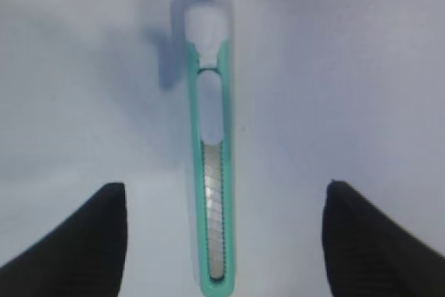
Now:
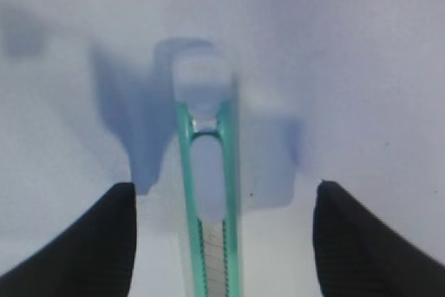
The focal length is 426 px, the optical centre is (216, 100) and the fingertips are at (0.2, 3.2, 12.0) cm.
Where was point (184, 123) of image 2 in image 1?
[192, 60]
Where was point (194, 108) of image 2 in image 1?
[200, 47]
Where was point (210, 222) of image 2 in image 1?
[210, 143]
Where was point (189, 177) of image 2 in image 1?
[195, 105]
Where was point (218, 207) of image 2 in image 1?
[217, 131]
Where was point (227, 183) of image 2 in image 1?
[224, 111]
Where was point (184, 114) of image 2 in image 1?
[192, 52]
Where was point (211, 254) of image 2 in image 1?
[210, 165]
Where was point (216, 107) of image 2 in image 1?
[217, 47]
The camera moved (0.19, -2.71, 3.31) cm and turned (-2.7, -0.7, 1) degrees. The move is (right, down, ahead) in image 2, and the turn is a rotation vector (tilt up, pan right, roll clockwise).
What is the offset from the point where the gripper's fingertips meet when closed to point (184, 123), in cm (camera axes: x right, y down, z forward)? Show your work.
Same point in image 1: (192, 60)
Lens distortion: small
Without the rotation = (192, 60) rotated by (2.7, 0.7, -1) degrees = (196, 40)
Disparity in y = 40 - 123 = -83 px
Pixels from centre = 40 - 100 = -60 px
Depth = (focal length × move down - pixels from centre × move ahead) / disparity = (426 × (-2.71) - (-60) × 3.31) / (-83) = (-1154.46 - (-198.6)) / (-83) = -955.86 / (-83) = 11.5 cm
Right of the camera = (x - centre x) × depth / focal length = (184 - 216) × 11.5 / 426 = -0.9 cm
Down from the camera = (y - centre y) × depth / focal length = (123 - 100) × 11.5 / 426 = 0.6 cm
From the fingertips = (right, down, depth) - fingertips = (-0.9, 0.6, 11.5) - (0.2, 3.2, 12.0) = (-1.1, -2.6, -0.5) cm
Between the fingers? no
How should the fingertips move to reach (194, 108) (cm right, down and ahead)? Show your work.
Same point in image 1: (200, 47)
Lens distortion: small
Without the rotation = (200, 47) rotated by (2.7, 0.7, -1) degrees = (204, 27)
Disparity in y = 27 - 108 = -81 px
Pixels from centre = 27 - 100 = -73 px
Depth = (focal length × move down - pixels from centre × move ahead) / disparity = (426 × (-2.71) - (-73) × 3.31) / (-81) = (-1154.46 - (-241.63)) / (-81) = -912.83 / (-81) = 11.3 cm
Right of the camera = (x - centre x) × depth / focal length = (194 - 216) × 11.3 / 426 = -0.6 cm
Down from the camera = (y - centre y) × depth / focal length = (108 - 100) × 11.3 / 426 = 0.2 cm
From the fingertips = (right, down, depth) - fingertips = (-0.6, 0.2, 11.3) - (0.2, 3.2, 12.0) = (-0.8, -3.0, -0.7) cm
Between the fingers? no
